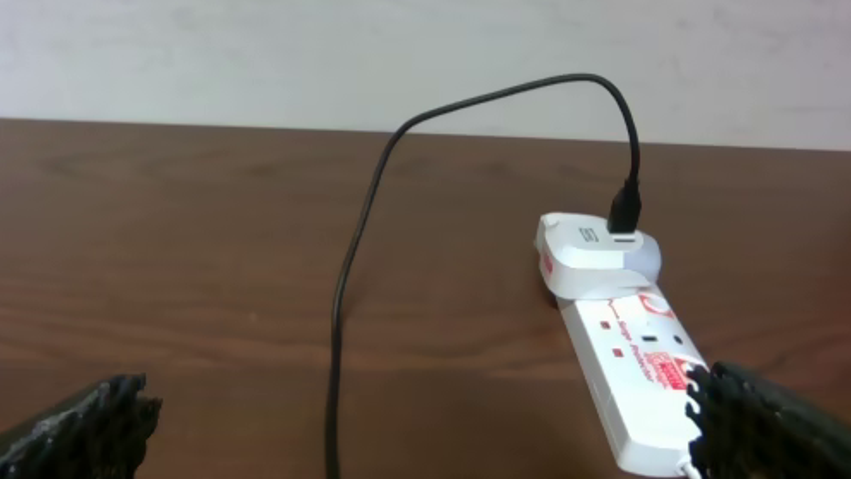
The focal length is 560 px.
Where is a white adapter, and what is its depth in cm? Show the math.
Location: (639, 352)
Opposite edges: (581, 215), (684, 472)
Span in the image = √((684 − 581)² + (472 − 215)²) = 277 px
Actual span ≈ 15.9 cm
Depth = focal length × actual span ÷ span in the image = 560 × 15.9 ÷ 277 = 32.1 cm
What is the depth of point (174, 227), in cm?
43.7
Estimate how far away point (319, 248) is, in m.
0.421
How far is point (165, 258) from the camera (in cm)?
40.4
